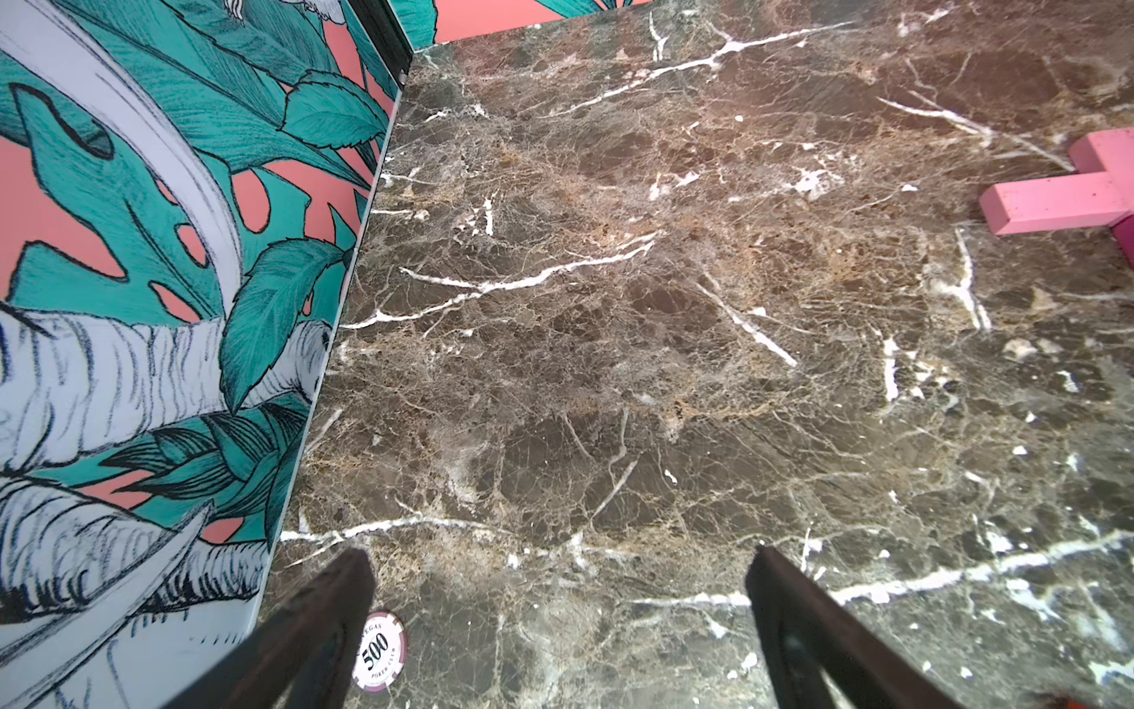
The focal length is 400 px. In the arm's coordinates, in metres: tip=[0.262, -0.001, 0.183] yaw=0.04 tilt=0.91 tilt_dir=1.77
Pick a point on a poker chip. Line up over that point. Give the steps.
Poker chip: pixel (379, 651)
Going straight down, the gripper lands at: (611, 548)
Error right in the image ~ -0.150 m
Error up in the image ~ -0.056 m
Image right, in the arm's axes = (cos(yaw), sin(yaw)) = (cos(0.04), sin(0.04)) = (0.999, 0.040)
Image up, in the arm's axes = (-sin(yaw), cos(yaw)) = (-0.040, 0.999)
Move = error right * image right + error up * image up = -0.150 * (0.999, 0.040) + (-0.056) * (-0.040, 0.999) = (-0.148, -0.062) m
Target = tip + move = (0.262, -0.001) + (-0.148, -0.062) = (0.114, -0.063) m
Distance to move = sqrt((-0.148)**2 + (-0.062)**2) = 0.160 m
Already lined up (within 0.02 m)? 0.160 >= 0.02, so no
